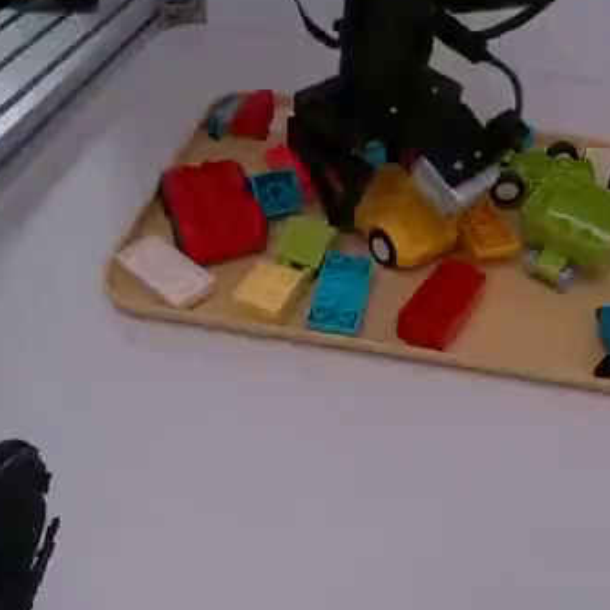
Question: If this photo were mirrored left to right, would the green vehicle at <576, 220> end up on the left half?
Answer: Yes

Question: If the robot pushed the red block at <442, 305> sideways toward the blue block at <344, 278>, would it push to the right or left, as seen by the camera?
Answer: Left

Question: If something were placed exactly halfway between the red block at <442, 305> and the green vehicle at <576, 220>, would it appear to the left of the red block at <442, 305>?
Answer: No

